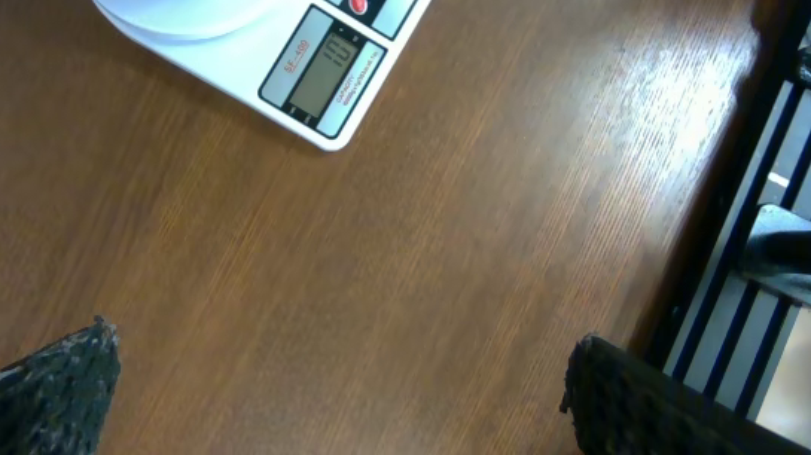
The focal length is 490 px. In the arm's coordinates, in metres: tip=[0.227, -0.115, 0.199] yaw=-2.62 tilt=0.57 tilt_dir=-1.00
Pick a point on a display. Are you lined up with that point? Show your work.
Display: at (325, 64)
Spot straight below the gripper: (359, 279)
Gap right in the picture ≈ -0.022 m
Gap up in the picture ≈ 0.131 m
Picture right, in the arm's axes = (cos(yaw), sin(yaw)) = (cos(-2.62), sin(-2.62)) = (-0.867, -0.498)
Picture up, in the arm's axes = (-sin(yaw), cos(yaw)) = (0.498, -0.867)
Move = gap right × picture right + gap up × picture up = -0.022 × (-0.867, -0.498) + 0.131 × (0.498, -0.867) = (0.084, -0.103) m
Target = tip + move = (0.227, -0.115) + (0.084, -0.103) = (0.311, -0.218) m
Distance to move = √(0.084² + (-0.103)²) = 0.133 m
Lined up (within 0.02 m)? 0.133 ≥ 0.02, so no
